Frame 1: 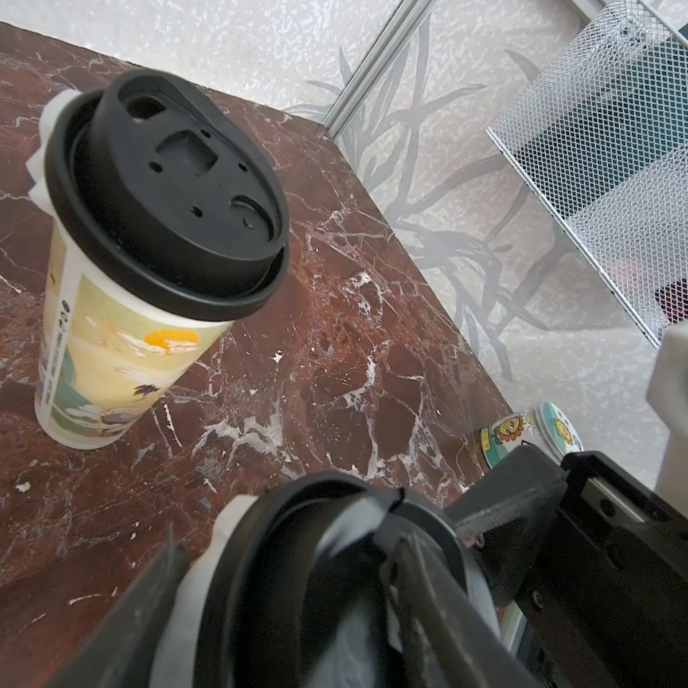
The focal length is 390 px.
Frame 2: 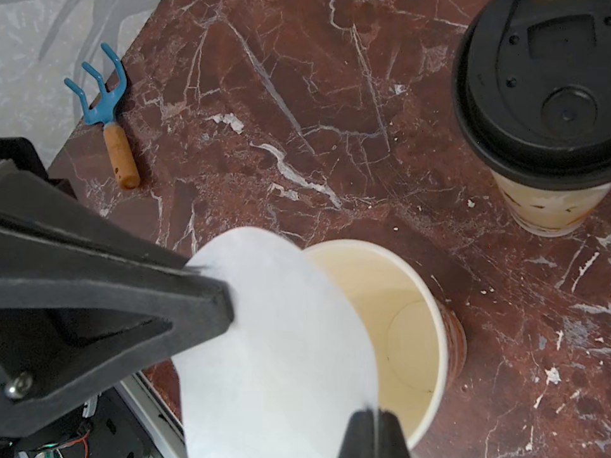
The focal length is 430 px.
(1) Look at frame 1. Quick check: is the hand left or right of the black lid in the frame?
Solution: right
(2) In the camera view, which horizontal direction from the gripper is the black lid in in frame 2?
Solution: right
